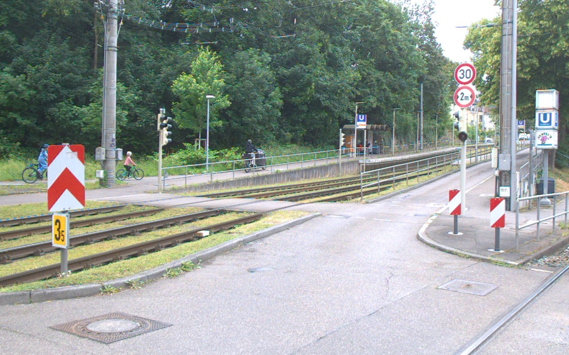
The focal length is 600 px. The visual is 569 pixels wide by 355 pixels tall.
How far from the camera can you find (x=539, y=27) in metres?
30.4

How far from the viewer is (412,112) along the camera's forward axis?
74.4m

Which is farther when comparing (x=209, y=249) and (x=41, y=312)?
(x=209, y=249)

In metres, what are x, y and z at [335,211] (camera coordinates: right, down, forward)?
(1.42, 0.92, 16.92)

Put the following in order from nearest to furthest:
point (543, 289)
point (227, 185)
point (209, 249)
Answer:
1. point (543, 289)
2. point (209, 249)
3. point (227, 185)

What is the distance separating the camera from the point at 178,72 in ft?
128

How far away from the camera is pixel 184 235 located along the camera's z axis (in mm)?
12758

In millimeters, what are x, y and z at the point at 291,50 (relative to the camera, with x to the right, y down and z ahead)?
(595, -10053, 49850)

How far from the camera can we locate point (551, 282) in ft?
27.1

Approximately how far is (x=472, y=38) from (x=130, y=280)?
32828 mm

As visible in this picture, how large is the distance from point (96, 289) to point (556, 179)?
29.3 meters

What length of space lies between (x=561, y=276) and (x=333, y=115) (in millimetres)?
44397

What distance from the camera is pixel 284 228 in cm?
1360

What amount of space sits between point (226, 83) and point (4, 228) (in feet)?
96.4

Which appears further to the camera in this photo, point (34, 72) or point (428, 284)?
point (34, 72)

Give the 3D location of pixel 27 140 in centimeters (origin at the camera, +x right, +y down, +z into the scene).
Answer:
(-1685, -230, 3974)

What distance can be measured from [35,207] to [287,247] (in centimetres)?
1046

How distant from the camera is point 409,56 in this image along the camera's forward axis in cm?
6490

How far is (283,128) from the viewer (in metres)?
47.0

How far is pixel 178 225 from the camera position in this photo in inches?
592

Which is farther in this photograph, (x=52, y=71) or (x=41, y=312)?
(x=52, y=71)

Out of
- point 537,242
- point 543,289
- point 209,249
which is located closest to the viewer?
point 543,289

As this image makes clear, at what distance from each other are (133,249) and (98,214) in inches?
270
